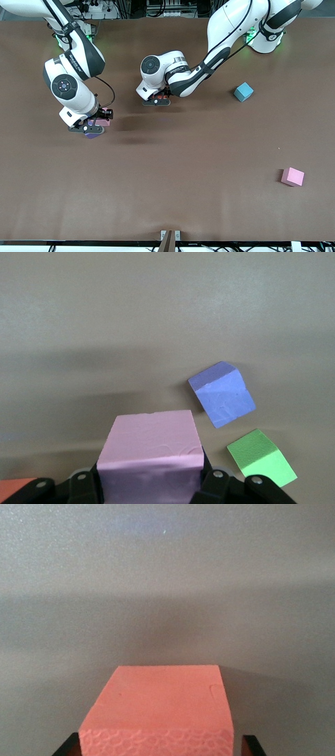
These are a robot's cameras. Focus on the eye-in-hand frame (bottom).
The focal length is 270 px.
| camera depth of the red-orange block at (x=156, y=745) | 10.0 cm. |
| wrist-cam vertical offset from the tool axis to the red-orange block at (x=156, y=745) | Up: 3.1 cm. |
